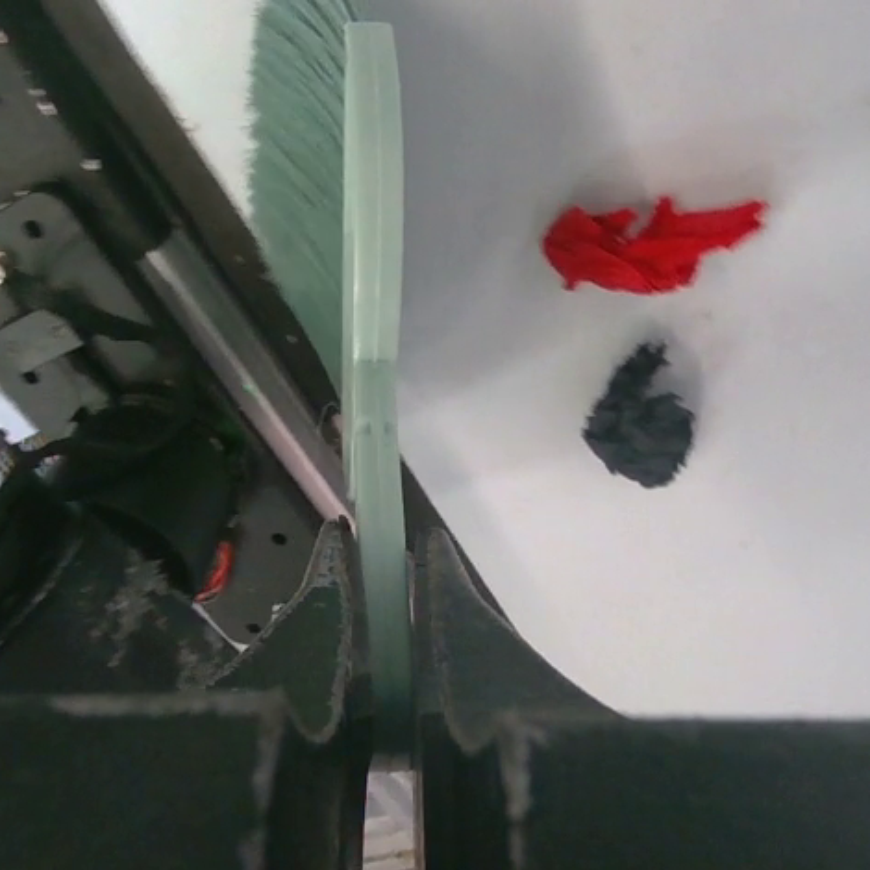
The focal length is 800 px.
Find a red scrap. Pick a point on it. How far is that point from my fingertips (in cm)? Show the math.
Where the fingertips would meet: at (396, 535), depth: about 14.9 cm
Red scrap: at (635, 263), depth: about 22.7 cm
Ahead = object depth - fingertip depth = 22.7 - 14.9 = 7.8 cm
Right of the fingertips: about 6.7 cm
Down from the fingertips: about -6.8 cm
Total distance = sqrt(ahead^2 + right^2 + down^2) = sqrt(7.8^2 + 6.7^2 + (-6.8)^2) = 12.3 cm
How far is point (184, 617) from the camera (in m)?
0.21
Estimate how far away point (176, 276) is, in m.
0.26
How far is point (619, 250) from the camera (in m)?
0.23
